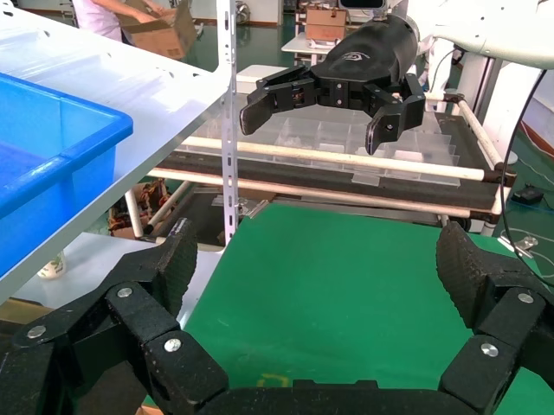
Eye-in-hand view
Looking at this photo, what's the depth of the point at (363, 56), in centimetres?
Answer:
I'd estimate 33.7 cm.
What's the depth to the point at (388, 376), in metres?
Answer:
0.485 m.
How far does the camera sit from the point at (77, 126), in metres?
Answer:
About 0.348 m from the camera.
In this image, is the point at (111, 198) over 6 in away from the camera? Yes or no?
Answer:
yes
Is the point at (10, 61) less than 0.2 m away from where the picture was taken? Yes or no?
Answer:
no
